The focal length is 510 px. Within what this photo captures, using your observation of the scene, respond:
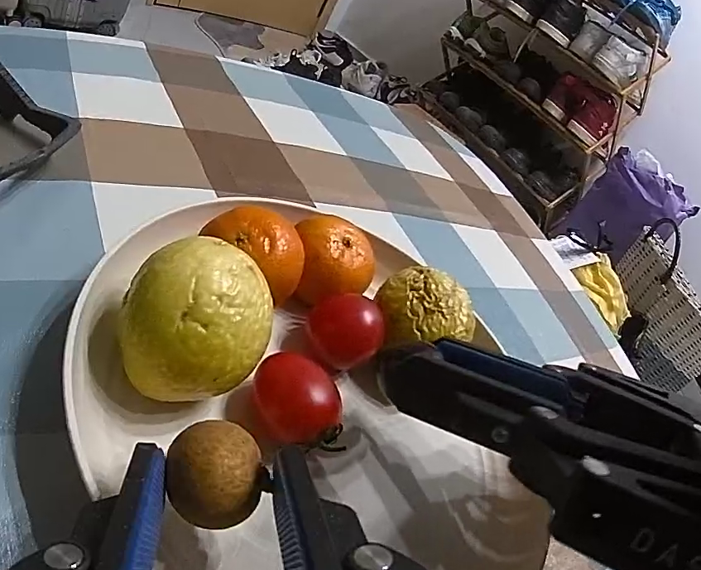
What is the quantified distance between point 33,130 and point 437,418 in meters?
0.235

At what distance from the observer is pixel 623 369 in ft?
1.310

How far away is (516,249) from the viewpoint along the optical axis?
424 millimetres

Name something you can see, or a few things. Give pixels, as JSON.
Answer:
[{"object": "round cream plate", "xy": [98, 439]}]

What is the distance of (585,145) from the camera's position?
1.358m

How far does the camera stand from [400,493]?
0.181 meters

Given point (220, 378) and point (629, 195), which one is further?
point (629, 195)

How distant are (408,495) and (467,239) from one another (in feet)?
0.777

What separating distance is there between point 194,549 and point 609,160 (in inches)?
60.33

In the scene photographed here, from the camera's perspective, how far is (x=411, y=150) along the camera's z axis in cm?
45.7

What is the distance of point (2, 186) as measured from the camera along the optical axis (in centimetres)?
18.3

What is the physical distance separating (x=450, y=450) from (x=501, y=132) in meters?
1.571

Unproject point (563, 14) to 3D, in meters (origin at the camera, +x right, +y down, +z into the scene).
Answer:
(0.686, -0.795, 1.280)

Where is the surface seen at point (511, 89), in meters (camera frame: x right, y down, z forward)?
(0.543, -0.614, 1.495)

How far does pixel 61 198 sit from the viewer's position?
0.647ft

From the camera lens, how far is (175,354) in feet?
0.429

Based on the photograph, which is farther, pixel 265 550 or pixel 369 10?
pixel 369 10

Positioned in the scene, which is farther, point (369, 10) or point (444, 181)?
point (369, 10)
